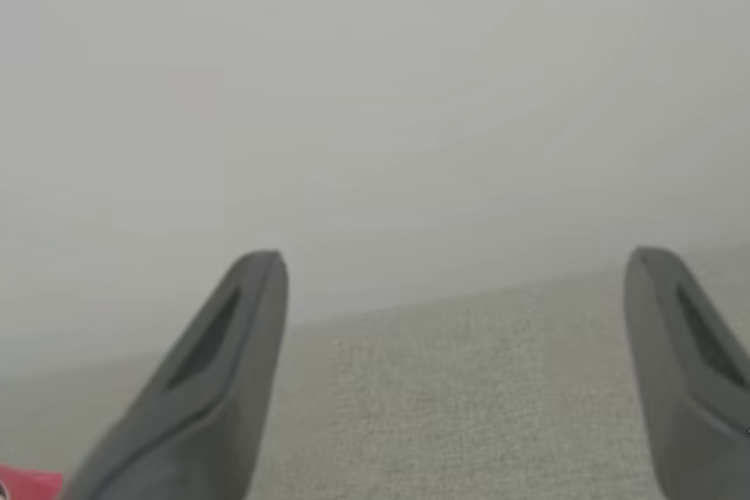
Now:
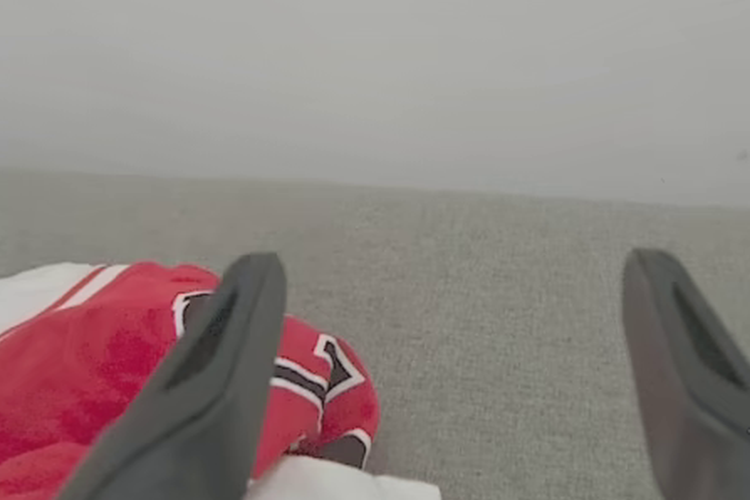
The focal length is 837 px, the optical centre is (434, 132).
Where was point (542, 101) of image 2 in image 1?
[451, 191]
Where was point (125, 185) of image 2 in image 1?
[21, 390]
